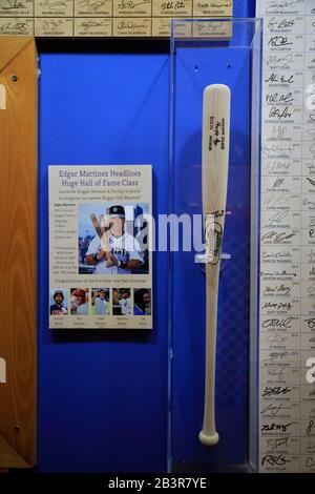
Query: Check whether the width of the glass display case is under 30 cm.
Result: yes
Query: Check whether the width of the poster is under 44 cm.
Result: yes
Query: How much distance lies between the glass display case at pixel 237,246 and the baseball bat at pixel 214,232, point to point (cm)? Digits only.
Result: 8.2
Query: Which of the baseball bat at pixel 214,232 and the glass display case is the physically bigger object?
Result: glass display case
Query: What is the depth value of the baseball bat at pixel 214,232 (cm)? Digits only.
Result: 96.5
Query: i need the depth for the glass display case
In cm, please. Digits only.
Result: 100.8
